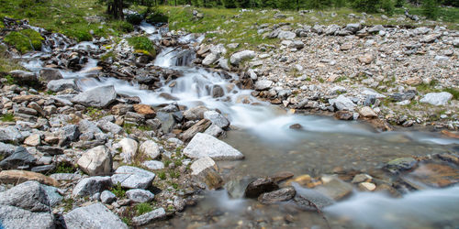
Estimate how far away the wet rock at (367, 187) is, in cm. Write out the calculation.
Edges: (358, 184), (376, 188)
True size ~ 38.1 cm
Size in the image = sqrt((376 - 358)**2 + (188 - 184)**2) = 18 px
Focal length ~ 240 px
Distance from the camera = focal length * true size / size in the image = 240 * 38.1 / 18 = 508.0 cm
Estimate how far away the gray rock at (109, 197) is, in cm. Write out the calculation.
Edges: (99, 197), (116, 197)
True size ~ 28.3 cm
Size in the image = 116 - 99 = 17 px
Distance from the camera = focal length * true size / size in the image = 240 * 28.3 / 17 = 399.5 cm
